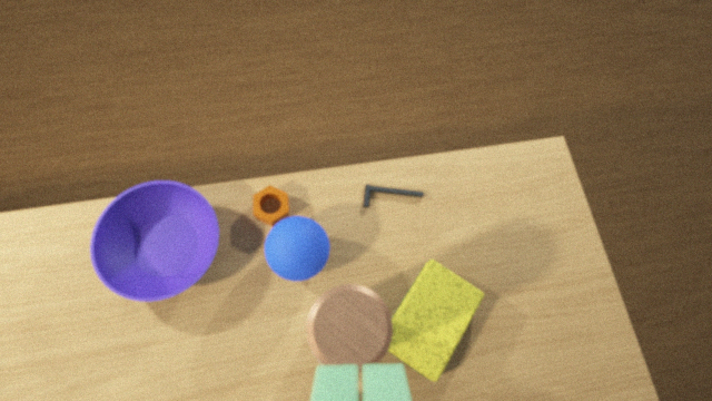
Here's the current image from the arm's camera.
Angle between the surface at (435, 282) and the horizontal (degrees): 0°
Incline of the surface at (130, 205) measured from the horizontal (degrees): 54°
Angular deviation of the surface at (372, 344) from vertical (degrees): 90°
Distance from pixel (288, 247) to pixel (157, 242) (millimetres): 135 millimetres
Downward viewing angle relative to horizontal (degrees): 71°
